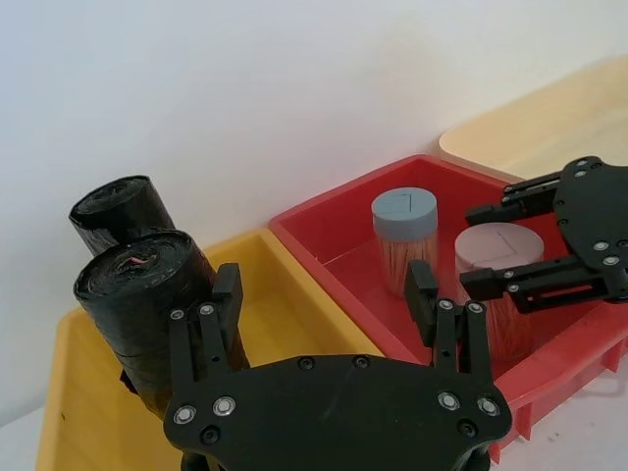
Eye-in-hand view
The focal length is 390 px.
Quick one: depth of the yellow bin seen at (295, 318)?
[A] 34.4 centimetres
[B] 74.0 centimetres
[A] 34.4 centimetres
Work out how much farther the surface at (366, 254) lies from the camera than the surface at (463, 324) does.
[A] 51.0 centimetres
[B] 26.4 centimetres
[B] 26.4 centimetres
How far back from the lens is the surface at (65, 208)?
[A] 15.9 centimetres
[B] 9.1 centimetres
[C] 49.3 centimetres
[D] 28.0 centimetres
[D] 28.0 centimetres
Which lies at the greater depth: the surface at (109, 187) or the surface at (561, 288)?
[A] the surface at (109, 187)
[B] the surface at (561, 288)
[A] the surface at (109, 187)
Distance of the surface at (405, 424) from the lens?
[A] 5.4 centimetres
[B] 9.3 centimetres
[B] 9.3 centimetres
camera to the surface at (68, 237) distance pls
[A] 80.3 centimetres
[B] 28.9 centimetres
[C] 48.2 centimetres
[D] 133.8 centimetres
[B] 28.9 centimetres
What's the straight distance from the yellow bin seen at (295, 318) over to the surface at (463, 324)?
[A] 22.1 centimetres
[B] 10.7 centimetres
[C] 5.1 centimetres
[A] 22.1 centimetres
